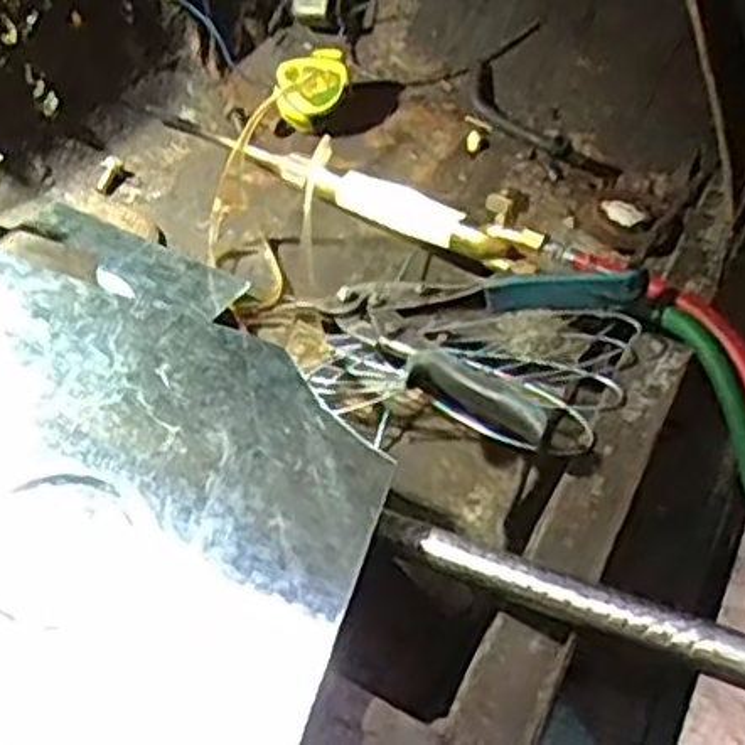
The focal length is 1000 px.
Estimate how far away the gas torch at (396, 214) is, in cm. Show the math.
Endpoints: (226, 139), (533, 272)
Physical span ~ 24.9 cm
Span in pixels = sqrt((533 - 226)**2 + (272 - 139)**2) = 335 px
Depth = focal length * physical span / span in pixels = 1000 * 24.9 / 335 = 74.3 cm
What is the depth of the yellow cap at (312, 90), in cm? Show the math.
Endpoints: (312, 51), (312, 131)
Physical span ~ 6.8 cm
Span in pixels = 131 - 51 = 80 px
Depth = focal length * physical span / span in pixels = 1000 * 6.8 / 80 = 85.0 cm
